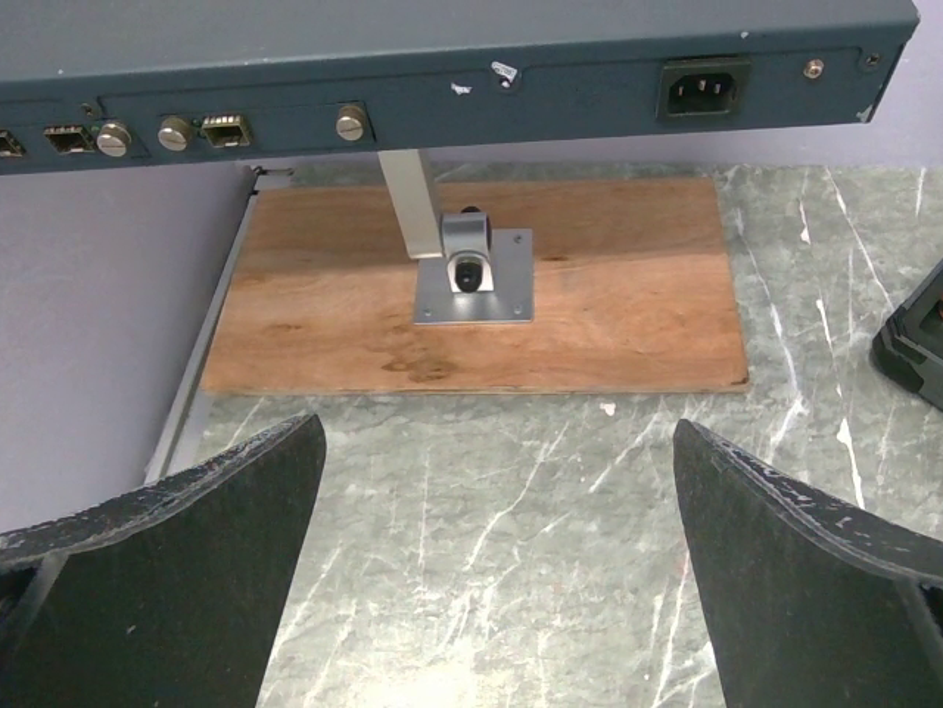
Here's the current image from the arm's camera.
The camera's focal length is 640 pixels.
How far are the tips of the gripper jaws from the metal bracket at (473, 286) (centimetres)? 37.1
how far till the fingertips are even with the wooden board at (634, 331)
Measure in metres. 0.265
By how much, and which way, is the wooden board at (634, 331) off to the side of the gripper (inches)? 3.8 to the right
